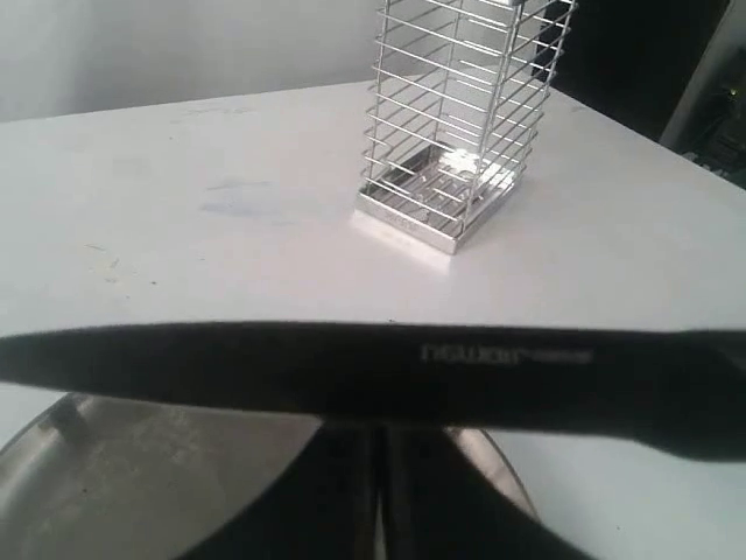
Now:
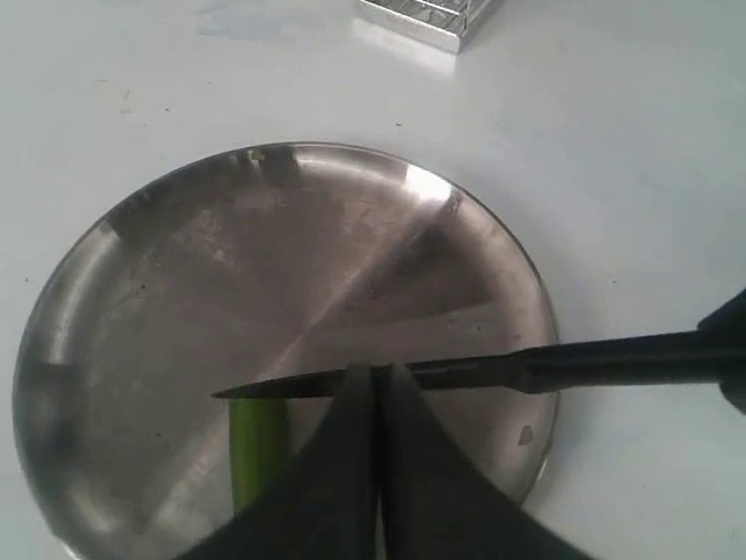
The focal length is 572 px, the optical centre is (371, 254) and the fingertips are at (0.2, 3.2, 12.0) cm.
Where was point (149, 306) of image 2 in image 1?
[89, 514]
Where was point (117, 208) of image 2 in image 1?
[60, 403]
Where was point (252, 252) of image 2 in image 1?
[220, 456]
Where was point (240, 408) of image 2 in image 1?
out of view
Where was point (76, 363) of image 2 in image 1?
out of view
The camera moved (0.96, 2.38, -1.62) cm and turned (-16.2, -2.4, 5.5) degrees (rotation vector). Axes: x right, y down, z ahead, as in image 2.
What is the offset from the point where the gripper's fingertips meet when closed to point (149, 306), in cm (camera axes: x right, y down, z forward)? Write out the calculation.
In image 1: (89, 514)
Lens distortion: small
Corrected for the turn = (89, 514) rotated by (16.2, 2.4, -5.5) degrees = (157, 356)
Shift in y = 356 - 306 = 50 px
Pixels from centre = 356 - 254 = 102 px
Depth = (focal length * move down - pixels from centre * move ahead) / shift = (572 * 2.38 - 102 * (-1.62)) / 50 = (1361.36 - (-165.24)) / 50 = 1526.6 / 50 = 30.5 cm
Right of the camera = (x - centre x) * depth / focal length = (149 - 371) * 30.5 / 572 = -11.8 cm
Down from the camera = (y - centre y) * depth / focal length = (306 - 254) * 30.5 / 572 = 2.8 cm
From the fingertips = (right, down, depth) - fingertips = (-11.8, 2.8, 30.5) - (0.2, 3.2, 12.0) = (-12.0, -0.4, 18.5) cm
Is that point where the fingertips would close? no
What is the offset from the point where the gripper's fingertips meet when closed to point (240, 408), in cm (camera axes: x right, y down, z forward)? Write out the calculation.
In image 1: out of view, so can't triangulate
Estimated depth ≈ 25.4 cm
Right of the camera = (x - centre x) * depth / focal length = (240 - 371) * 25.4 / 572 = -5.8 cm
Down from the camera = (y - centre y) * depth / focal length = (408 - 254) * 25.4 / 572 = 6.8 cm
From the fingertips = (right, down, depth) - fingertips = (-5.8, 6.8, 25.4) - (0.2, 3.2, 12.0) = (-6.0, 3.6, 13.4) cm
Is that point where the fingertips would close? no
